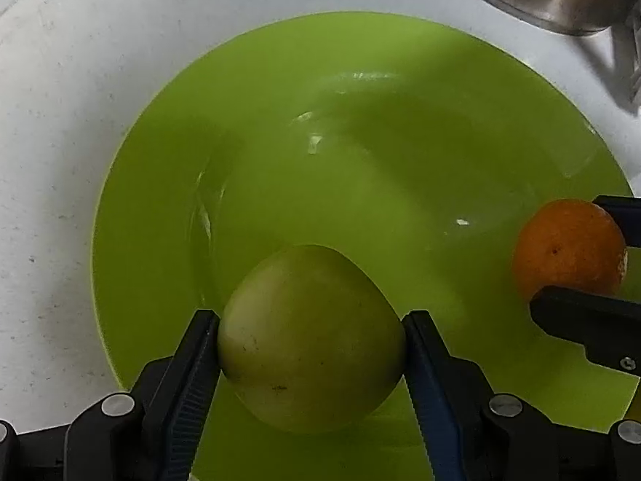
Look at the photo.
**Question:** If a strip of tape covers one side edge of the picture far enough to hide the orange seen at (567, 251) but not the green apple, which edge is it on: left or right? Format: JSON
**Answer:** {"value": "right"}

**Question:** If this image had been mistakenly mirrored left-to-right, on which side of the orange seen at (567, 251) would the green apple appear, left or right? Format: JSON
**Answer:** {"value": "right"}

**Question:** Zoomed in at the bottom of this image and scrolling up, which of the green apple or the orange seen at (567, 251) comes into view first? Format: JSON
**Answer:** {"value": "the green apple"}

